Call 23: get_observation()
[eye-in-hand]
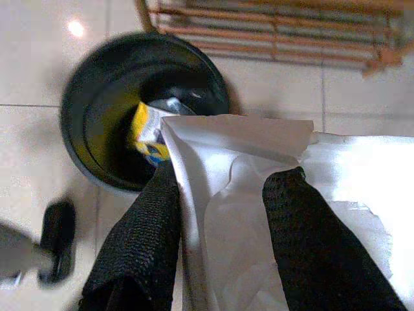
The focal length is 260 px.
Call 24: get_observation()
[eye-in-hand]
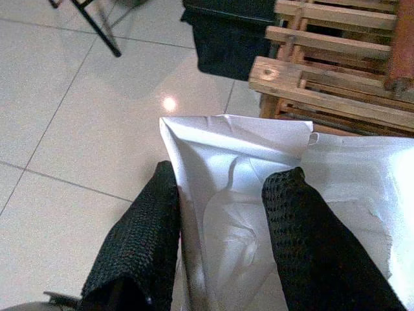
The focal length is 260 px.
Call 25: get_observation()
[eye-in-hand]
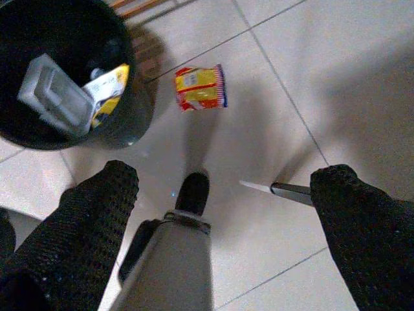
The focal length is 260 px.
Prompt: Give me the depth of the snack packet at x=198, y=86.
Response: ~0.592 meters

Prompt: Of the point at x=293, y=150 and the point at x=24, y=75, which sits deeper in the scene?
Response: the point at x=293, y=150

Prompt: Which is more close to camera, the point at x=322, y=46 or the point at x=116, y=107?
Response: the point at x=116, y=107

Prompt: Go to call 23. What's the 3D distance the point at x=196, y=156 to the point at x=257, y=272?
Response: ~0.044 meters

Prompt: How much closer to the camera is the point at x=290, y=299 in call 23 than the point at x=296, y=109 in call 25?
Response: 0.555 meters

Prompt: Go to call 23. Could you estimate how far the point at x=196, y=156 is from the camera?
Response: ~0.096 meters

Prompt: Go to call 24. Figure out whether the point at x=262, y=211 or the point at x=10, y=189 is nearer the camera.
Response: the point at x=262, y=211

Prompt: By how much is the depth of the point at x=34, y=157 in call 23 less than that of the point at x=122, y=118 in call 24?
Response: 0.250 meters

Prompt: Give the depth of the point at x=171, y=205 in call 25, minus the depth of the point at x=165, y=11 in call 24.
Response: -0.396 meters

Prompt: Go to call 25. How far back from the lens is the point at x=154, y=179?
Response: ~0.613 meters

